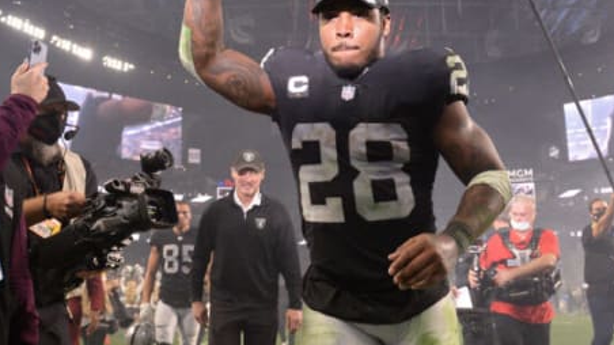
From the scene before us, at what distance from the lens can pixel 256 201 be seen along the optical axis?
5944 millimetres

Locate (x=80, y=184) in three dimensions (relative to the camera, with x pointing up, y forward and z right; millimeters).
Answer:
(-78, 4436, -1574)

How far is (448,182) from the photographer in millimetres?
35641

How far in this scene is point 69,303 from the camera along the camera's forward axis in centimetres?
457

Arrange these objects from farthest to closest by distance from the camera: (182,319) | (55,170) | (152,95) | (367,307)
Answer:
(152,95) → (182,319) → (55,170) → (367,307)

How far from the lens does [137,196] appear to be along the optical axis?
2.75 meters

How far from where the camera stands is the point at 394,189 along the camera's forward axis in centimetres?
234

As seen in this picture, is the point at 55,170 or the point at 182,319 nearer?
the point at 55,170

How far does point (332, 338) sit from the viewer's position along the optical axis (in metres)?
2.32

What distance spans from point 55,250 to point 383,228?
1602 mm

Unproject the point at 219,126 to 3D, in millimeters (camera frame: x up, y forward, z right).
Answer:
(2389, 33037, -4571)

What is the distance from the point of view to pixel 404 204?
2352 mm

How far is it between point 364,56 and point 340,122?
301 millimetres

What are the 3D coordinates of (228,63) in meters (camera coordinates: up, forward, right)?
(0.43, 2.46, -0.31)

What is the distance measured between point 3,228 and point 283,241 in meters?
3.65

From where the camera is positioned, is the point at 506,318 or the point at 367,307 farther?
the point at 506,318

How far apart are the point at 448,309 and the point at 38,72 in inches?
71.6

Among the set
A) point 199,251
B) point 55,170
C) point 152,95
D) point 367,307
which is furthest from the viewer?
point 152,95

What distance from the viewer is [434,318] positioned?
2336mm

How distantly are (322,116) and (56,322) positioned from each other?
2343 millimetres

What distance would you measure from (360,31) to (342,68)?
0.58 ft

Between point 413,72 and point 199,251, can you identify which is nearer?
point 413,72

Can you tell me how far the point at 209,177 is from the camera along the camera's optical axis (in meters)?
33.3
